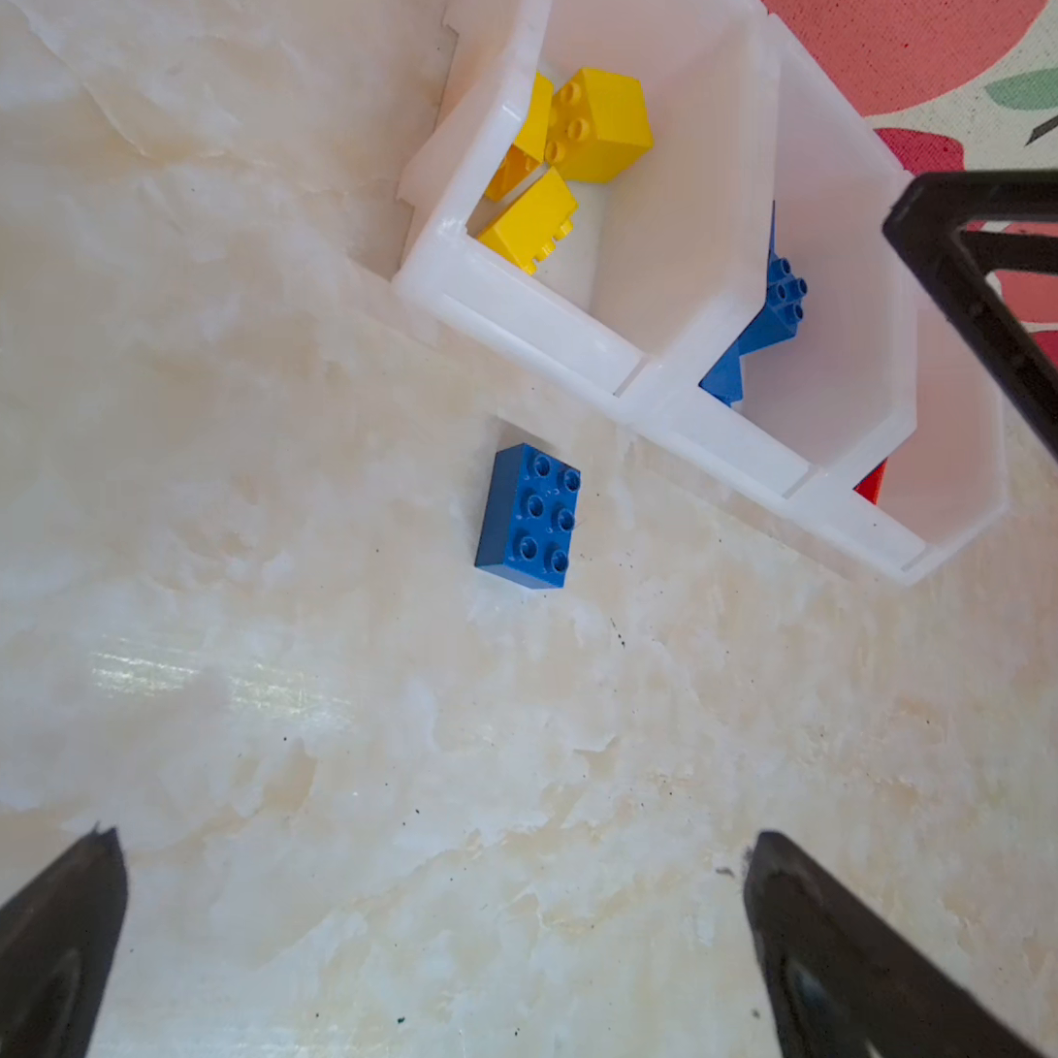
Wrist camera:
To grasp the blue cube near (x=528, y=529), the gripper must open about 3.7 cm.
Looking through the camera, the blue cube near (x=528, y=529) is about 25.7 cm away.
